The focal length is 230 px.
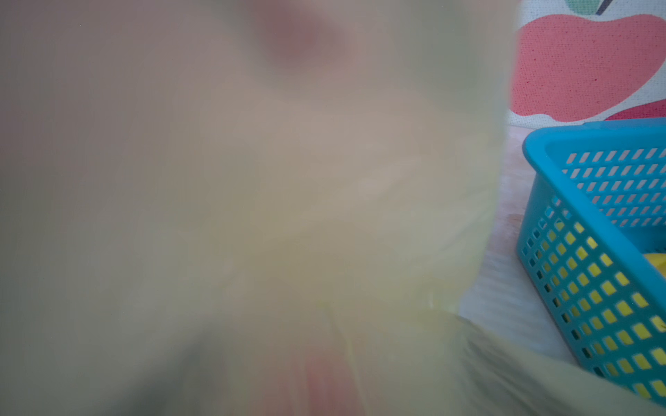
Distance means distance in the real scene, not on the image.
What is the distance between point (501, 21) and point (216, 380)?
0.523 metres

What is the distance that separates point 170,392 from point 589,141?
29.2 centimetres

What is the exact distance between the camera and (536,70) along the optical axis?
0.358 meters

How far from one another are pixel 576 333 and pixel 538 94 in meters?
0.362

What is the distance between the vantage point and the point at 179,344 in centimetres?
19.5

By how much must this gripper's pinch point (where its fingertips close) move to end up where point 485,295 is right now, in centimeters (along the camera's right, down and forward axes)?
(13.7, 2.9, 11.7)

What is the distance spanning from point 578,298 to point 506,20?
1.190 feet

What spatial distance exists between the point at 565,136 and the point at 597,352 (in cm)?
14.3

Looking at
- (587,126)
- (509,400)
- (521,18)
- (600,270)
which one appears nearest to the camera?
(509,400)

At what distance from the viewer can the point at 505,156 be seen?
337mm

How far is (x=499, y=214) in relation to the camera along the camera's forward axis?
270 millimetres

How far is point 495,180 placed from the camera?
30.5 cm

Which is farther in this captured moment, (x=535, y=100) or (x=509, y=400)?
(x=535, y=100)

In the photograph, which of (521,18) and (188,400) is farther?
(521,18)

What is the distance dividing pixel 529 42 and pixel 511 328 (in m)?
0.376

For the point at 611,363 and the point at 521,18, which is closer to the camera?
the point at 611,363

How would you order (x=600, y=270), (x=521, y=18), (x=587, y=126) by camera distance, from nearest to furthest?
1. (x=600, y=270)
2. (x=587, y=126)
3. (x=521, y=18)

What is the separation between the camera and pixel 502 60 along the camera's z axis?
367 millimetres

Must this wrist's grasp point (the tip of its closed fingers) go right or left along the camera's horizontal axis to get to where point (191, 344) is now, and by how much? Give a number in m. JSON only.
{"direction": "left", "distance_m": 0.121}

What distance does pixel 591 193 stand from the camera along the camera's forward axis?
220 millimetres

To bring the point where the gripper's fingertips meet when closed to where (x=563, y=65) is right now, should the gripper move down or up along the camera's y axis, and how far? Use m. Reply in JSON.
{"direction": "up", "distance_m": 0.240}

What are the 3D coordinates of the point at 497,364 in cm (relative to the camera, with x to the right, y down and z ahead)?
(4.9, 4.5, 6.9)

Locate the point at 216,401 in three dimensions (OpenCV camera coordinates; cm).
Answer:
(-8.4, 13.3, 16.6)

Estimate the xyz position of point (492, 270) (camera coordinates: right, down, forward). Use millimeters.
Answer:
(155, 62, 227)

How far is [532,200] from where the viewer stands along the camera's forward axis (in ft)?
0.613

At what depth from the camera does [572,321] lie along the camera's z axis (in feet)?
0.560

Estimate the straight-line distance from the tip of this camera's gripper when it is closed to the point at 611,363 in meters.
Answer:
0.185
